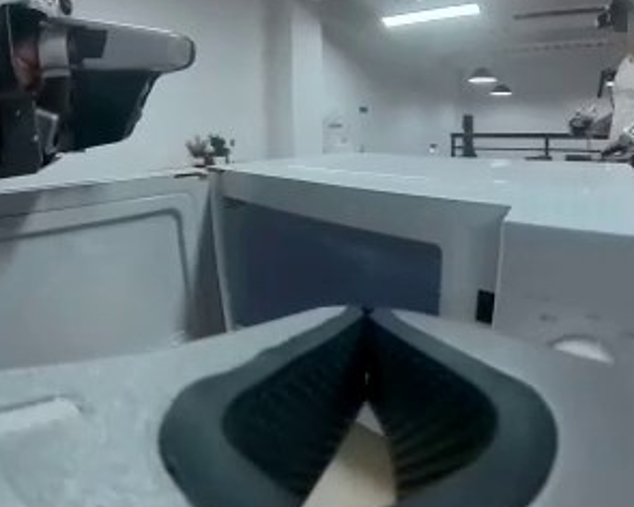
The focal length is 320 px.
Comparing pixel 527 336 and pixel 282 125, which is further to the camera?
pixel 282 125

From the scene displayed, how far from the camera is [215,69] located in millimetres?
2654

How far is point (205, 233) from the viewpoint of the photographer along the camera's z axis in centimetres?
37.6

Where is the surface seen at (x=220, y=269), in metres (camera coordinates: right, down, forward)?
(-0.116, 0.022, 0.402)

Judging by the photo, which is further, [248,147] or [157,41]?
[248,147]

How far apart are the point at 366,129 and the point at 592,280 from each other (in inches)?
186.57

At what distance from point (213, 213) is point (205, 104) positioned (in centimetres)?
279.8

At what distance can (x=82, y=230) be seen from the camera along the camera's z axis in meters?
0.28

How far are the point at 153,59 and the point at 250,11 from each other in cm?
340.2

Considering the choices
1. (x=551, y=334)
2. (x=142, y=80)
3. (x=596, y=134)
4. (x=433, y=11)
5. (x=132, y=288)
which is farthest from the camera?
(x=433, y=11)

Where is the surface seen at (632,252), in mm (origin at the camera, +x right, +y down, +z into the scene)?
(128, 9, 101)

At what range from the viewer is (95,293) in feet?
1.02

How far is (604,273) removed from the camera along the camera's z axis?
11.2 cm

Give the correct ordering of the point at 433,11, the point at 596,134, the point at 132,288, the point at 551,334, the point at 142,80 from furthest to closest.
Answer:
1. the point at 433,11
2. the point at 596,134
3. the point at 132,288
4. the point at 142,80
5. the point at 551,334

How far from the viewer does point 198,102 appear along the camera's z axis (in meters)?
2.64

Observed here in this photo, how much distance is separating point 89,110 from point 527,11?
4806mm

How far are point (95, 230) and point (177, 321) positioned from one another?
0.14m

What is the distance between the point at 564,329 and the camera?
133 millimetres

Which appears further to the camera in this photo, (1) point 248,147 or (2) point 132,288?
(1) point 248,147

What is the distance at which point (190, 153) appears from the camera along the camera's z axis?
2732 mm

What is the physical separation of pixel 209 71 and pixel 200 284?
113.83 inches

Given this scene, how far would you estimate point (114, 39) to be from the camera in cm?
15.8

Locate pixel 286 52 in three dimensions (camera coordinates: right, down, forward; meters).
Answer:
(-0.371, -2.049, 2.959)
